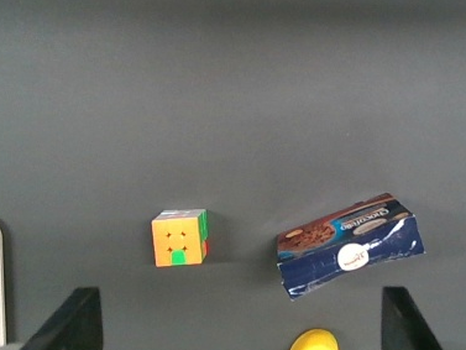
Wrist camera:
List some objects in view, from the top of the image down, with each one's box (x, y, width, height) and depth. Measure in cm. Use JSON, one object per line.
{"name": "rubik's cube", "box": [152, 209, 56, 58], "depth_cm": 57.6}
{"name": "blue cookie box", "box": [277, 215, 148, 86], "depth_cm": 53.6}

